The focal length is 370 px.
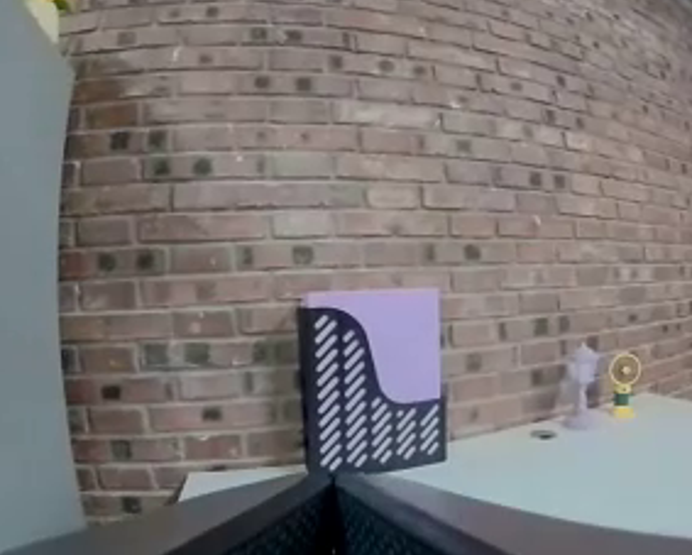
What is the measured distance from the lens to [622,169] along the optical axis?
0.928m

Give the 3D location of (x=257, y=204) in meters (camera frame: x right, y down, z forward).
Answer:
(-0.167, -0.141, 0.686)

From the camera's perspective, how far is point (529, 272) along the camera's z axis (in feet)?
2.697

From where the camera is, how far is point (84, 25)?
0.616 m

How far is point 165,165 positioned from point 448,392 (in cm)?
74.0

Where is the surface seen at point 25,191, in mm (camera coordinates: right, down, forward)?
(-473, -130, 438)

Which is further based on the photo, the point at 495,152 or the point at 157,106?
the point at 495,152

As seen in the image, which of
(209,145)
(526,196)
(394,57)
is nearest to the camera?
(209,145)

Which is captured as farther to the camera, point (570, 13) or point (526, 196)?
point (570, 13)

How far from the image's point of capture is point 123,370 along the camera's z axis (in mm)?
613

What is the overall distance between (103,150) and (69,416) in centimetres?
52.0

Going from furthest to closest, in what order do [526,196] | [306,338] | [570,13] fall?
[570,13]
[526,196]
[306,338]

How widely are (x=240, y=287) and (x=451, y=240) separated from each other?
446mm

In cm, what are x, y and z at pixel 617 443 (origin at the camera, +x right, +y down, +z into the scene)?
(56.1, 34.0, 62.1)

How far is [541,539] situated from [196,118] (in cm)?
78.3

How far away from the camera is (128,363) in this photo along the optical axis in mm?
616

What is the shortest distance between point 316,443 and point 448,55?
2.966ft

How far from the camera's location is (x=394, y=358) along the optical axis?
0.640 m

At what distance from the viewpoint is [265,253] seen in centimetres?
68.5

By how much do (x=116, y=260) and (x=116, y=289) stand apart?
5.5 centimetres

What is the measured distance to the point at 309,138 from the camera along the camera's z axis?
0.716 m

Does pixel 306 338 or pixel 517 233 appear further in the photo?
pixel 517 233

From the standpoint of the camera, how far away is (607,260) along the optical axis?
0.890m
